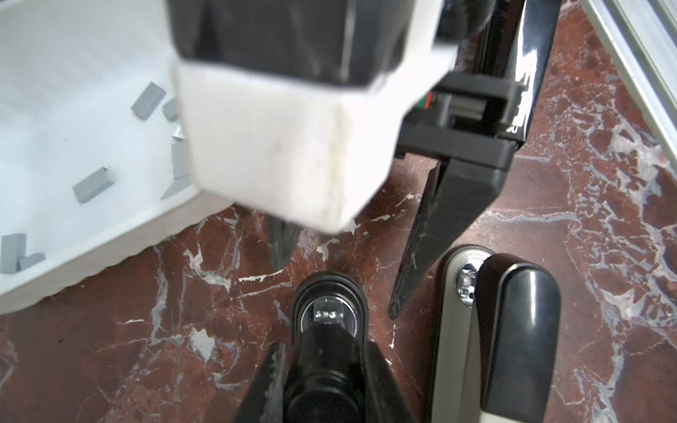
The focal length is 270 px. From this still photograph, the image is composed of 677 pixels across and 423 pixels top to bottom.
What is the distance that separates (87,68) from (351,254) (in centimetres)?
24.8

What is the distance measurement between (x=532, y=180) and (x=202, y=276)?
24.0 centimetres

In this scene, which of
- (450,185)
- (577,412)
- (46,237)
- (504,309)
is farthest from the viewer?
(46,237)

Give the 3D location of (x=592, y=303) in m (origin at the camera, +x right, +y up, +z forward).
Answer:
(0.160, -0.054, 0.177)

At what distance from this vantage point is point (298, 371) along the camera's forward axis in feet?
0.253

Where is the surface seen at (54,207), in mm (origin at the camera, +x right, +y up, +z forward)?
(-219, 3, 195)

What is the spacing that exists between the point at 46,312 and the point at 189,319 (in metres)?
0.108

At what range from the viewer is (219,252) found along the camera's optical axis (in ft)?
0.621

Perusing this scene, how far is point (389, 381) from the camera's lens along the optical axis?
0.244ft

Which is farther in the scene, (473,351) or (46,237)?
(46,237)

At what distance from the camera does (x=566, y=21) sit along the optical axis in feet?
0.698

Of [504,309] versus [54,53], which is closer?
[504,309]

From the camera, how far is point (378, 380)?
0.075 metres

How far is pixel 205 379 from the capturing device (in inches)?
6.91

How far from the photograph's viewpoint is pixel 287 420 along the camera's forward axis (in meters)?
0.062

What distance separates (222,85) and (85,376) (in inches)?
9.64

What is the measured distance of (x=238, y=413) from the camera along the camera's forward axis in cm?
6.4

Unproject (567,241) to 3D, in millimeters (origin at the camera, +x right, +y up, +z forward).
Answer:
(150, -18, 184)

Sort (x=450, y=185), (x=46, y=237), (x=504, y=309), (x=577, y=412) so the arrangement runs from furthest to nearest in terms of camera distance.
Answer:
(x=46, y=237), (x=577, y=412), (x=504, y=309), (x=450, y=185)

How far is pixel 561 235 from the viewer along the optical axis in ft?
0.607

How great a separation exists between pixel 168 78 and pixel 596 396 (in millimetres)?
360

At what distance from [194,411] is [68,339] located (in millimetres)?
104

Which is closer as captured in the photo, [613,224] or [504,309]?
[504,309]
